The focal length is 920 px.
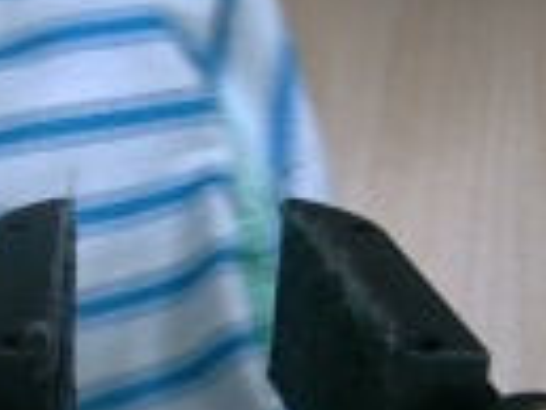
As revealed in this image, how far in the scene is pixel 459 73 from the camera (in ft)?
0.71

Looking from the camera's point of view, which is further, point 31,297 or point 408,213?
point 408,213

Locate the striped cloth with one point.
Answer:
(133, 116)

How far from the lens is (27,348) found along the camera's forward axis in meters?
0.07

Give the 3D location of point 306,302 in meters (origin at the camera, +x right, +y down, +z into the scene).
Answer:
(0.003, 0.010, 0.097)

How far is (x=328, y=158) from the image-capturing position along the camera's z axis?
0.645ft

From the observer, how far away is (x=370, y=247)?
3.79 inches

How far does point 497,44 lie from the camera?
0.738 feet

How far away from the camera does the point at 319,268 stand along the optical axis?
0.10 metres

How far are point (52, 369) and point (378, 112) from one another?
14.2cm

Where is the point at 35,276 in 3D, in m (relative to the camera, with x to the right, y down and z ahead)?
(-0.022, 0.007, 0.084)

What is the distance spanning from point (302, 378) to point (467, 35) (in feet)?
0.48

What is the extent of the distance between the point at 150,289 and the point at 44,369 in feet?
0.26

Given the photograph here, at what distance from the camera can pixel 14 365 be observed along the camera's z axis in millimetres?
72

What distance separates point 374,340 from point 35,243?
35 mm

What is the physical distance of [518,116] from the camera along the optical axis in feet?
0.71
